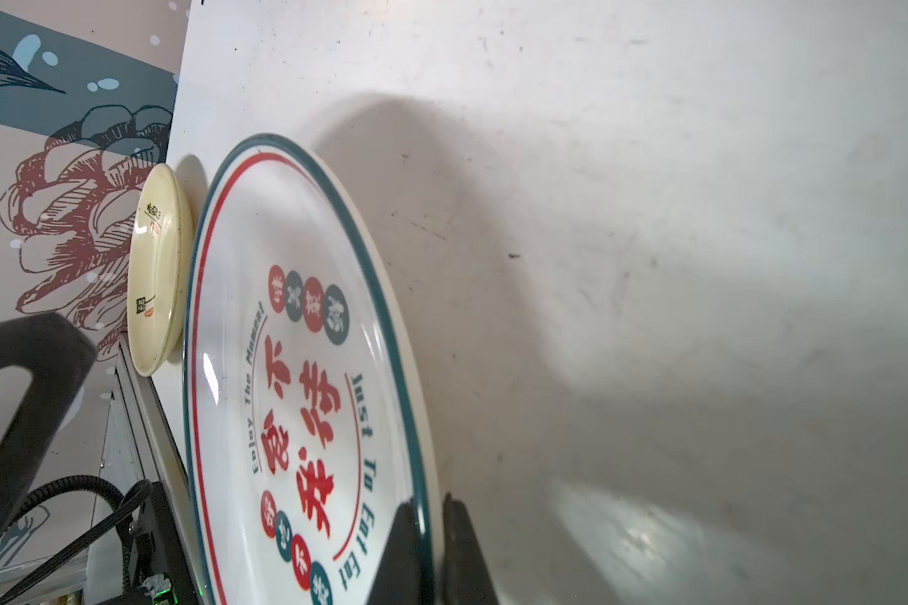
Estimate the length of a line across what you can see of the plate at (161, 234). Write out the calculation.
Physical size ≈ 15.0 cm
Edge pixels: (146, 375), (170, 168)
Apparent size = sqrt((170 - 146)^2 + (375 - 168)^2) = 208 px
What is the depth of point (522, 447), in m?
0.103
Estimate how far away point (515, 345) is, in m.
0.105
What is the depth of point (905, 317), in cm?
5.9
